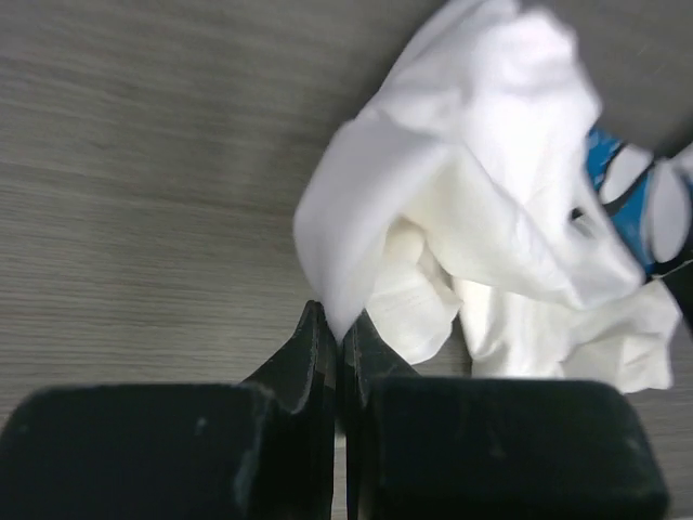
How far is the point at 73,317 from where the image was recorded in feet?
0.67

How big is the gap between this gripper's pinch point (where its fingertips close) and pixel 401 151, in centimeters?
6.6

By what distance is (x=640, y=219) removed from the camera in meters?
0.28

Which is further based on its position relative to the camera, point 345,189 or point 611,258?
point 611,258

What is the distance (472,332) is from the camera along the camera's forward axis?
26.0 cm

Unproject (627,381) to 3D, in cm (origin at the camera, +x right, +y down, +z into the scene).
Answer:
(18.9, 8.1, 28.4)

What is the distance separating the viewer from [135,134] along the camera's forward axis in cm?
19.9

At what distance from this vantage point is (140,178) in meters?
0.20

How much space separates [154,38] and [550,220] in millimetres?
228

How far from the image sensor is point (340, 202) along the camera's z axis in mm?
152

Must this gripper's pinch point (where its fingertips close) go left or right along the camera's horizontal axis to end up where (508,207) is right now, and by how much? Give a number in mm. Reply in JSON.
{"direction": "right", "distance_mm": 80}

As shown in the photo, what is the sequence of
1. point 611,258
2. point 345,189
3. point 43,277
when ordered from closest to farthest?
1. point 345,189
2. point 43,277
3. point 611,258

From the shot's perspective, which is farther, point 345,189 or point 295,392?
point 345,189

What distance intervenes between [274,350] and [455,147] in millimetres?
144

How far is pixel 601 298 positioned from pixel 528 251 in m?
0.09

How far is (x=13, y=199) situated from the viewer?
0.618 ft

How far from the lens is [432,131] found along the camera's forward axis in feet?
0.68

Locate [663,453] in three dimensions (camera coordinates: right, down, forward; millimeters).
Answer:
(273, 165, 363)

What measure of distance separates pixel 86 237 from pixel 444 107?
0.603 feet

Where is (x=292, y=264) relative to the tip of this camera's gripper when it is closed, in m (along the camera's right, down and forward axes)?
(-0.027, -0.017, 0.084)

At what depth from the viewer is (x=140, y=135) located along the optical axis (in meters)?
0.20

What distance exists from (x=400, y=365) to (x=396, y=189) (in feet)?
0.26

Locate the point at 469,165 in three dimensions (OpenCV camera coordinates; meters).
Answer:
(0.053, -0.042, 0.185)

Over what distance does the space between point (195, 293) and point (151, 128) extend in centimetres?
8.3

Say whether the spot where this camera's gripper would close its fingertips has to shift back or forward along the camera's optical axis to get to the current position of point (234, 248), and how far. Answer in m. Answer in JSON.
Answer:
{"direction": "forward", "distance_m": 0.073}

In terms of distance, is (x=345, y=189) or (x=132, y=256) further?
(x=132, y=256)

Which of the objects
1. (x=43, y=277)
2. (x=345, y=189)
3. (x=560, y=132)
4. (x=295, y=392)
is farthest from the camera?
(x=560, y=132)
